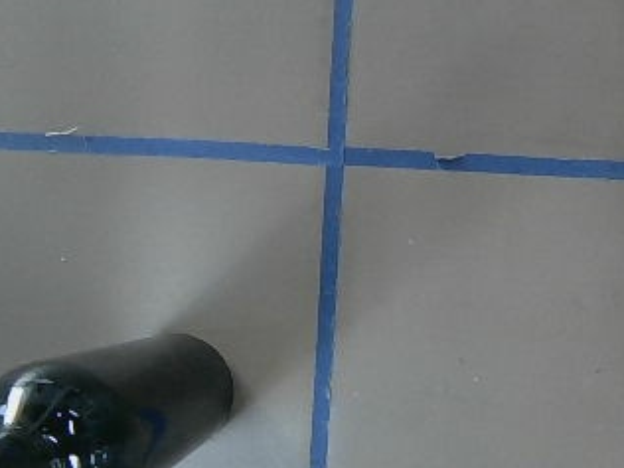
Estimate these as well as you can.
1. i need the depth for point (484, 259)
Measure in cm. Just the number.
49.4
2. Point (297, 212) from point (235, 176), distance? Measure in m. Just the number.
0.040
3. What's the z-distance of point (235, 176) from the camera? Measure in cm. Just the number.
52.4
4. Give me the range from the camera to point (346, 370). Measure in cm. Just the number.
51.1
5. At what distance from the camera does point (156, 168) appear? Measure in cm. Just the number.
53.4
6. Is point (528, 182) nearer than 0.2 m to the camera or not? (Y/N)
N
